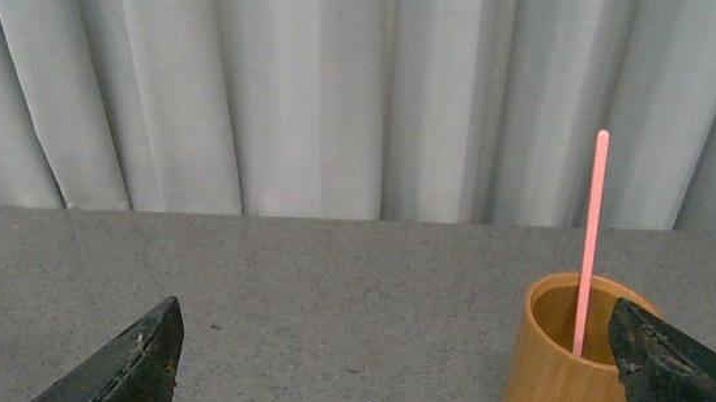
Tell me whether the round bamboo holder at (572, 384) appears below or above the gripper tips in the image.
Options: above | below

below

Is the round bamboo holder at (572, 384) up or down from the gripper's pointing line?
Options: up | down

down

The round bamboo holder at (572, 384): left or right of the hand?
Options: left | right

right

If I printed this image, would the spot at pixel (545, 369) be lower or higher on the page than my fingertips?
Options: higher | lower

lower

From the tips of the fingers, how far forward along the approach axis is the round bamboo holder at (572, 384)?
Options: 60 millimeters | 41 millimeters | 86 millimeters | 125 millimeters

125 millimeters

